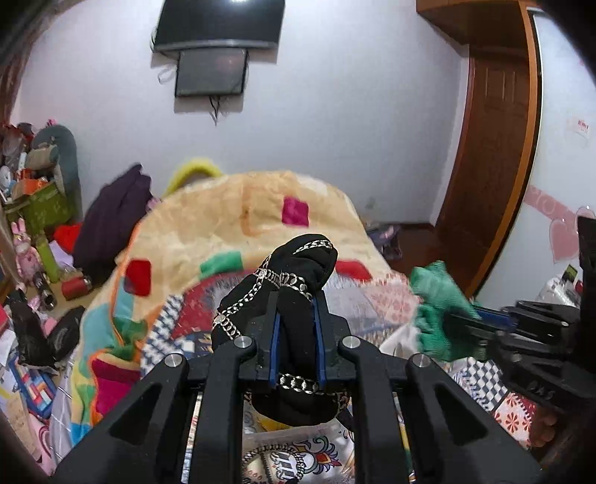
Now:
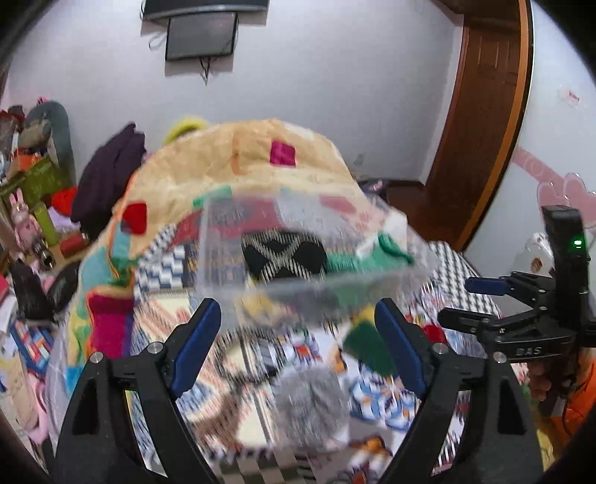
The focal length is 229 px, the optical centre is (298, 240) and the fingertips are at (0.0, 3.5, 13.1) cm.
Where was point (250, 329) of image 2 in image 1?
[270, 443]
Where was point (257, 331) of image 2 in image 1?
[276, 443]
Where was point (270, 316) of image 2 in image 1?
[289, 432]
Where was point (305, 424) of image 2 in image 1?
out of view
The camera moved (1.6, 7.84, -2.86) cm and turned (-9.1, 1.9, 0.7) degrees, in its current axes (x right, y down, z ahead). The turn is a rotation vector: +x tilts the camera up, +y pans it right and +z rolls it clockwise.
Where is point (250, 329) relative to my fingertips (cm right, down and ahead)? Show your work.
Match in image 1: (270, 443)
Lens distortion: too large to triangulate
Estimated depth ≈ 20.2 cm
Right of the camera ≈ -4.5 cm
Down from the camera ≈ 8.4 cm
From the fingertips = (right, down, depth) − fingertips = (-4.5, 8.4, 20.2) − (0.0, 3.5, 13.1) = (-4.5, 4.9, 7.1) cm
Between the fingers? no
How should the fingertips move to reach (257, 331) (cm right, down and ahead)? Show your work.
Match in image 1: (276, 443)
Lens distortion: too large to triangulate
Estimated depth ≈ 20.8 cm
Right of the camera ≈ -4.0 cm
Down from the camera ≈ 8.8 cm
From the fingertips = (right, down, depth) − fingertips = (-4.0, 8.8, 20.8) − (0.0, 3.5, 13.1) = (-4.0, 5.3, 7.7) cm
Between the fingers? no
